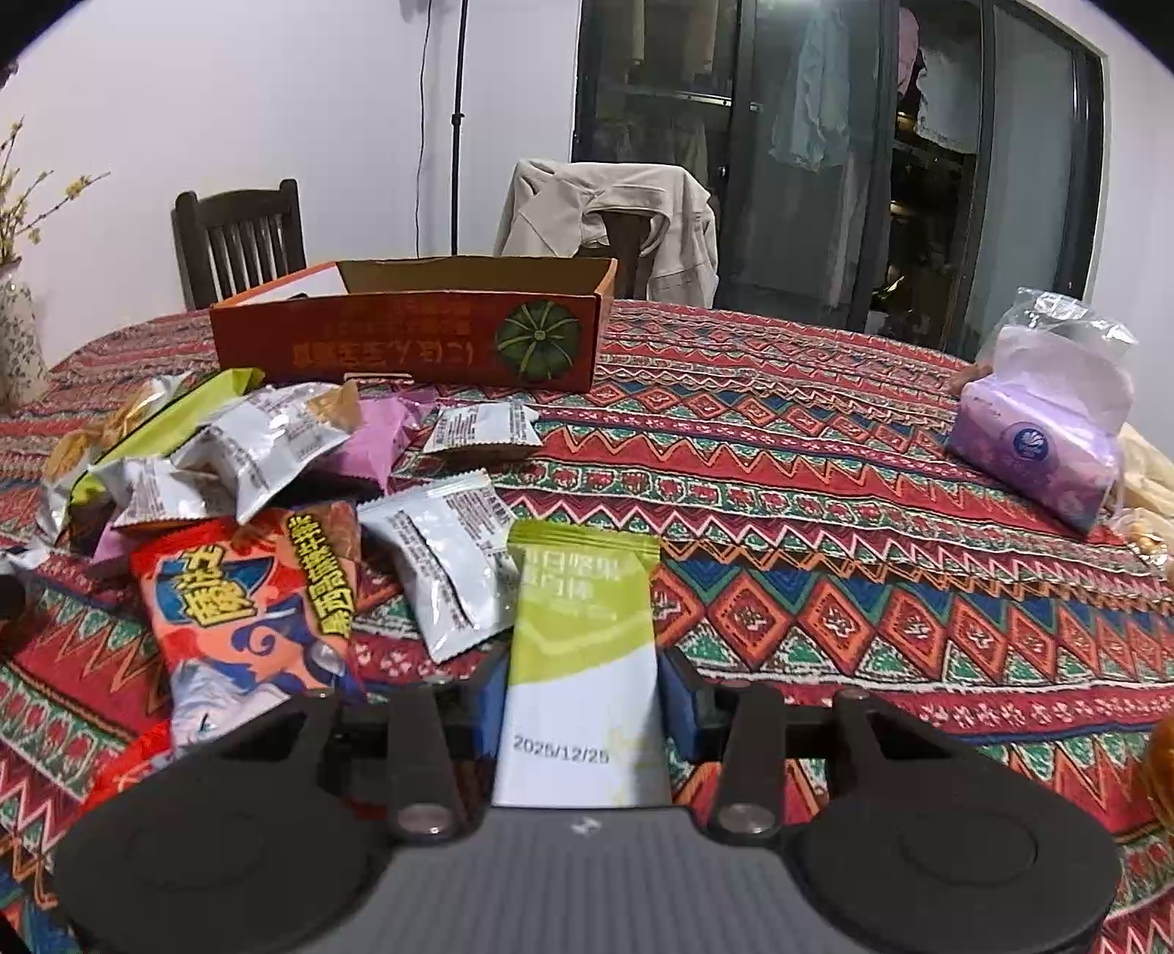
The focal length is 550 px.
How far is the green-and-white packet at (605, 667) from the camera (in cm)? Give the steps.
Actual size ~ 3.5 cm
Edges: (509, 663), (657, 670)
Apparent size = sqrt((657 - 509)**2 + (670 - 663)**2) = 148 px
Depth = focal length * actual size / apparent size = 550 * 3.5 / 148 = 13.0 cm
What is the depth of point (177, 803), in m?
0.05
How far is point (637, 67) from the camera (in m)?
1.63
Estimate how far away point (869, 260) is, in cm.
171.3
